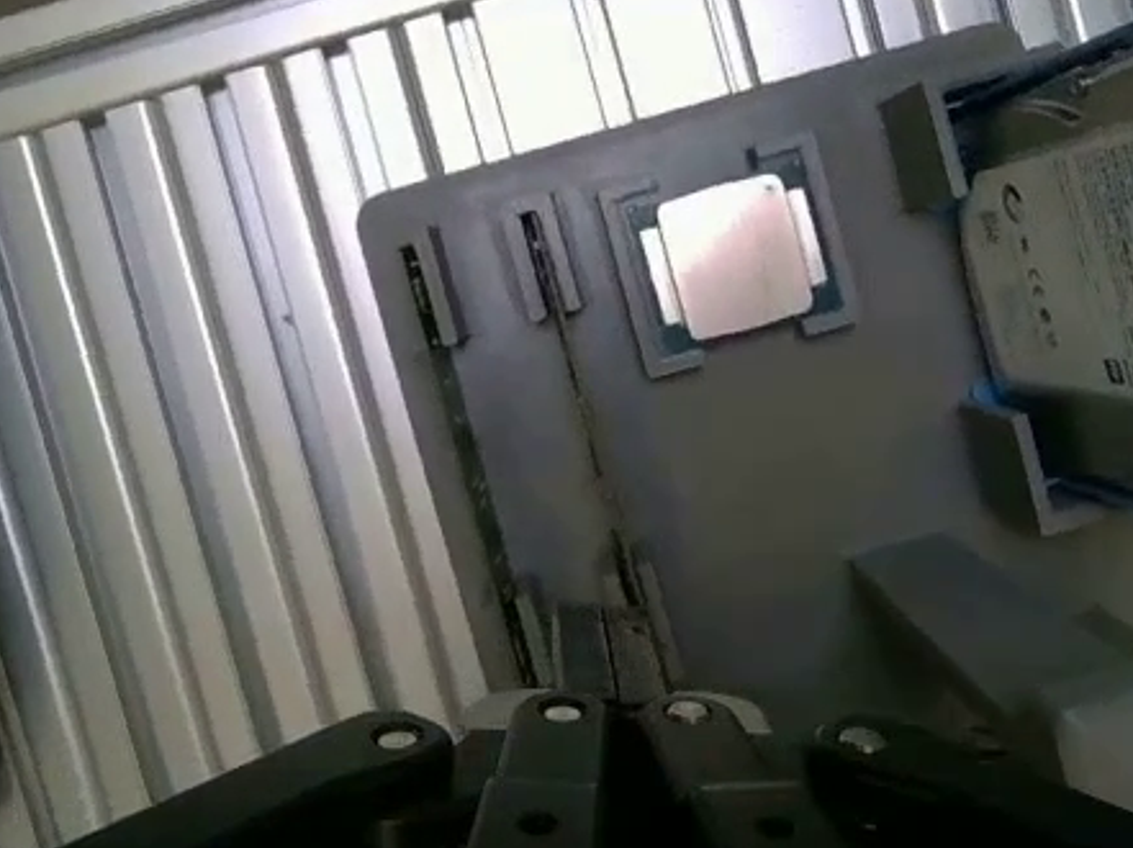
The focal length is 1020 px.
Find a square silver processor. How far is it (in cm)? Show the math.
Pixel: (736, 255)
Endpoints: (653, 280), (816, 234)
Span in the image = sqrt((816 - 653)**2 + (280 - 234)**2) = 169 px
Actual span ~ 4.9 cm
Depth = focal length * actual span / span in the image = 1020 * 4.9 / 169 = 29.6 cm
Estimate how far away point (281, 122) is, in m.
0.320
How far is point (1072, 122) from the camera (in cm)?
22.1
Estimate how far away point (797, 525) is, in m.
0.307
